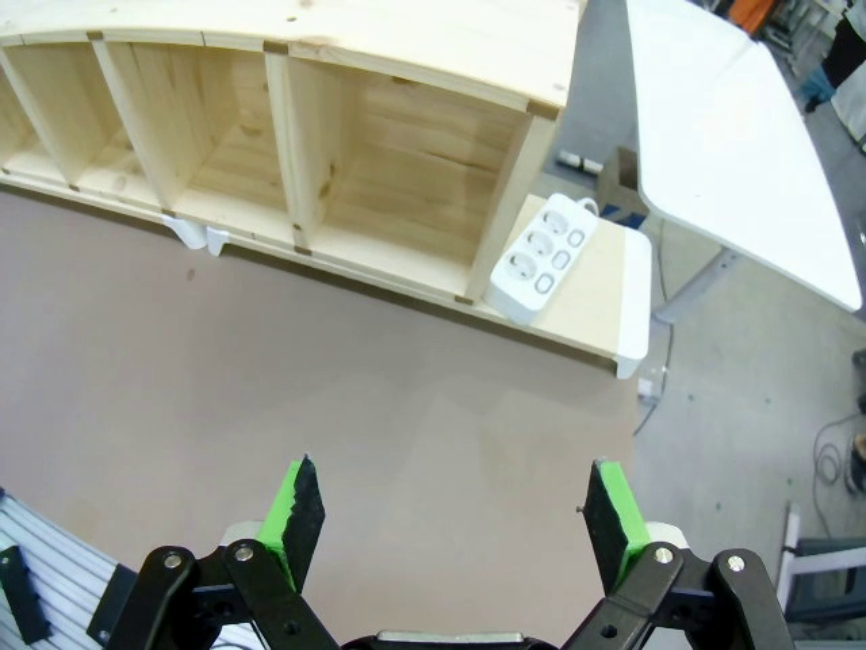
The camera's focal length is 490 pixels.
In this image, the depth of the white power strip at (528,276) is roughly 538 mm.
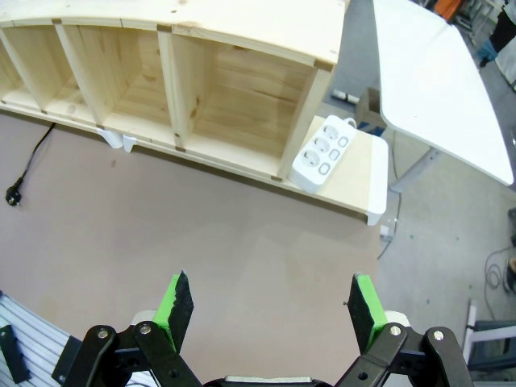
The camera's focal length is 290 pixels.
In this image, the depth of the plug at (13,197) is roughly 486 mm.
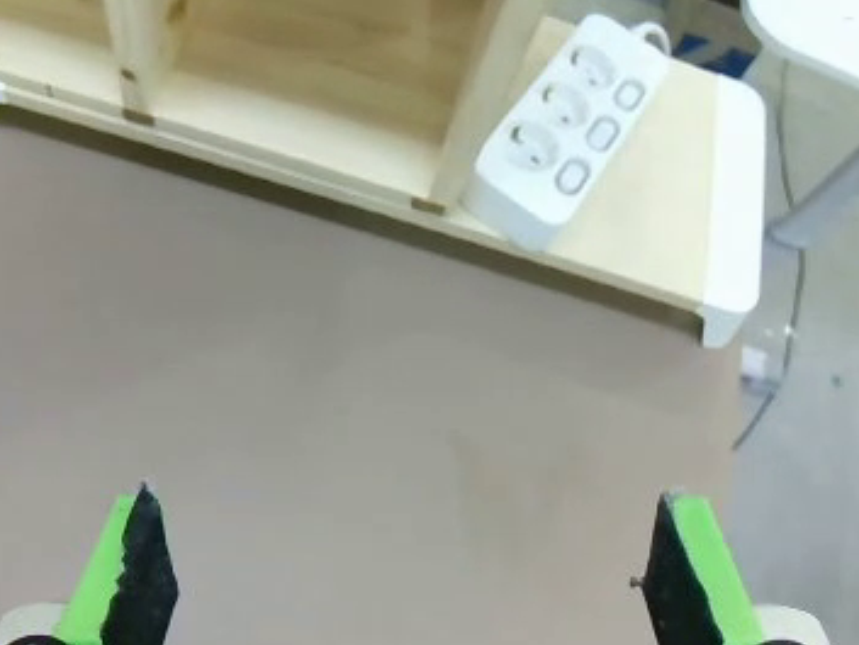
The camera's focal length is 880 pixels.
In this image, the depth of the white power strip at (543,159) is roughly 547 mm.
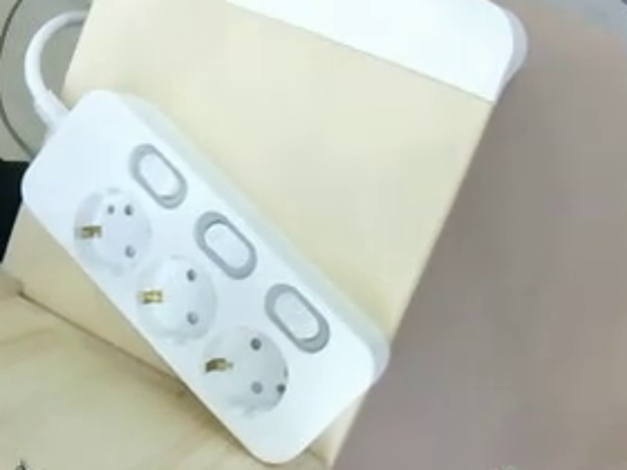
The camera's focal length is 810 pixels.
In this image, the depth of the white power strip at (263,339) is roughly 337 mm.
